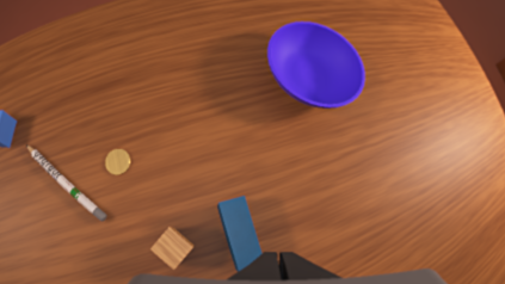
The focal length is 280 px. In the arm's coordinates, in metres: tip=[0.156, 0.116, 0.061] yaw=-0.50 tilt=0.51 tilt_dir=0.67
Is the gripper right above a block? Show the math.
Block: at (239, 232)
Spot straight below the gripper: (244, 250)
Gap right in the image: about -0.004 m
Gap up in the image: about 0.014 m
Image right, in the arm's axes = (cos(yaw), sin(yaw)) = (cos(-0.50), sin(-0.50)) = (0.878, -0.479)
Image up, in the arm's axes = (-sin(yaw), cos(yaw)) = (0.479, 0.878)
Move = gap right * image right + gap up * image up = -0.004 * (0.878, -0.479) + 0.014 * (0.479, 0.878) = (0.003, 0.014) m
New position = tip + move = (0.156, 0.116) + (0.003, 0.014) = (0.159, 0.130) m
Length of the move = sqrt(0.003^2 + 0.014^2) = 0.014 m
Lined up (within 0.02 m)? 0.014 < 0.02, so yes
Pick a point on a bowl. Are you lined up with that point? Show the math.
Bowl: at (315, 65)
Spot straight below the gripper: (244, 250)
Gap right in the image: about 0.082 m
Gap up in the image: about 0.196 m
Image right, in the arm's axes = (cos(yaw), sin(yaw)) = (cos(-0.50), sin(-0.50)) = (0.878, -0.479)
Image up, in the arm's axes = (-sin(yaw), cos(yaw)) = (0.479, 0.878)
Move = gap right * image right + gap up * image up = 0.082 * (0.878, -0.479) + 0.196 * (0.479, 0.878) = (0.166, 0.133) m
New position = tip + move = (0.156, 0.116) + (0.166, 0.133) = (0.322, 0.249) m
Length of the move = sqrt(0.166^2 + 0.133^2) = 0.213 m
Lined up (within 0.02 m)? 0.213 >= 0.02, so no
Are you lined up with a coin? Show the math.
Coin: at (117, 161)
Spot straight below the gripper: (244, 250)
Gap right in the image: about -0.115 m
Gap up in the image: about 0.071 m
Image right, in the arm's axes = (cos(yaw), sin(yaw)) = (cos(-0.50), sin(-0.50)) = (0.878, -0.479)
Image up, in the arm's axes = (-sin(yaw), cos(yaw)) = (0.479, 0.878)
Move = gap right * image right + gap up * image up = -0.115 * (0.878, -0.479) + 0.071 * (0.479, 0.878) = (-0.067, 0.117) m
New position = tip + move = (0.156, 0.116) + (-0.067, 0.117) = (0.089, 0.233) m
Length of the move = sqrt((-0.067)^2 + 0.117^2) = 0.135 m
Lined up (within 0.02 m)? 0.135 >= 0.02, so no
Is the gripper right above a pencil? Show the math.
Pencil: at (67, 185)
Spot straight below the gripper: (244, 250)
Gap right in the image: about -0.161 m
Gap up in the image: about 0.045 m
Image right, in the arm's axes = (cos(yaw), sin(yaw)) = (cos(-0.50), sin(-0.50)) = (0.878, -0.479)
Image up, in the arm's axes = (-sin(yaw), cos(yaw)) = (0.479, 0.878)
Move = gap right * image right + gap up * image up = -0.161 * (0.878, -0.479) + 0.045 * (0.479, 0.878) = (-0.120, 0.117) m
New position = tip + move = (0.156, 0.116) + (-0.120, 0.117) = (0.036, 0.233) m
Length of the move = sqrt((-0.120)^2 + 0.117^2) = 0.168 m
Lined up (within 0.02 m)? 0.168 >= 0.02, so no
